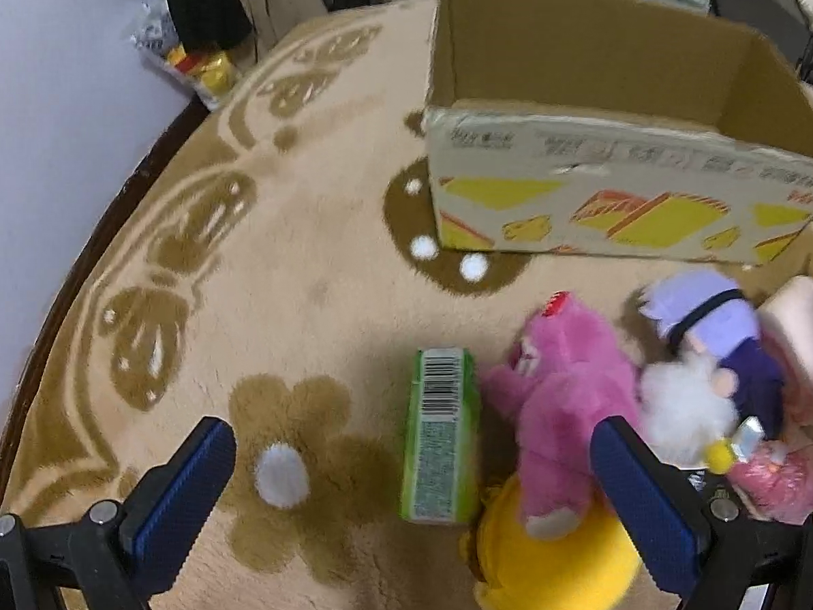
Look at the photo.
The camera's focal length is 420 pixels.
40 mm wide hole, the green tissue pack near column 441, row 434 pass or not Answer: Yes.
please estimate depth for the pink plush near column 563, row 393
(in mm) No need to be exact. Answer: 151 mm.
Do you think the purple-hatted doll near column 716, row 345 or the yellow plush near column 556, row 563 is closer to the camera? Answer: The yellow plush.
